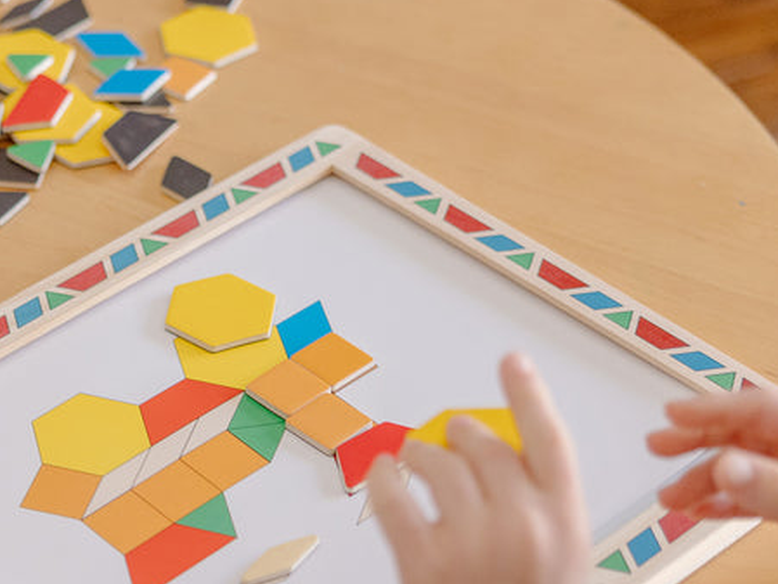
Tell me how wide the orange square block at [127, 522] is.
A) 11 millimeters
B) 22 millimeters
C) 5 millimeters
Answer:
B) 22 millimeters
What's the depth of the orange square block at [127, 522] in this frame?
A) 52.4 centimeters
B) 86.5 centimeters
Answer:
B) 86.5 centimeters
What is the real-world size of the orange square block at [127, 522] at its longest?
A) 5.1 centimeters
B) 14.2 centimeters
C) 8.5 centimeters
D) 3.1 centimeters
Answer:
D) 3.1 centimeters
